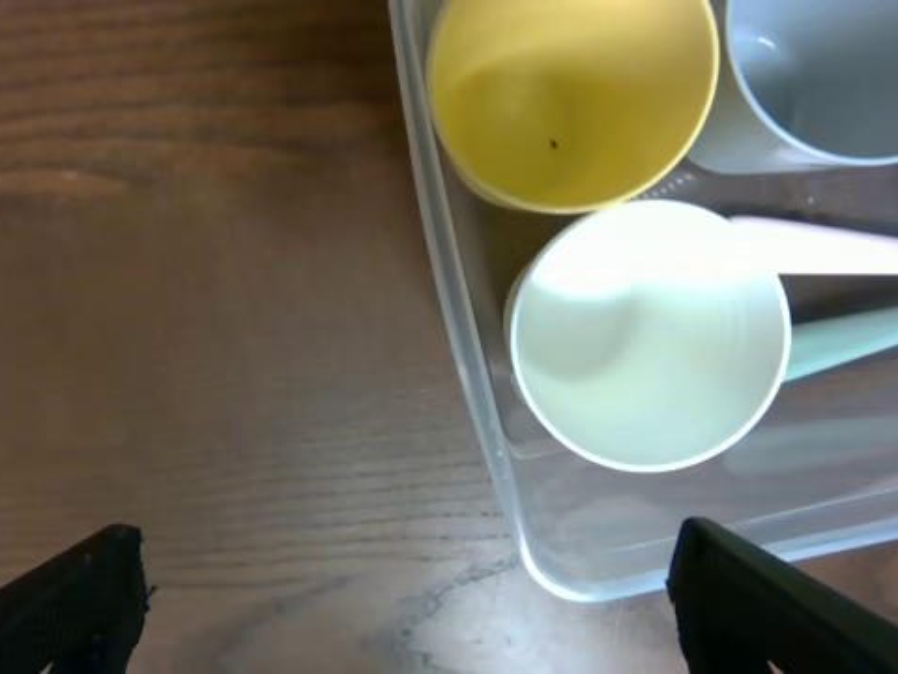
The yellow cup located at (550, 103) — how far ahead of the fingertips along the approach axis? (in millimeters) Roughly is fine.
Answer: 178
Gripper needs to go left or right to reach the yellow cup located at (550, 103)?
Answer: right
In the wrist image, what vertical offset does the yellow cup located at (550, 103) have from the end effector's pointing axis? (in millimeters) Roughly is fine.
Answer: up: 51
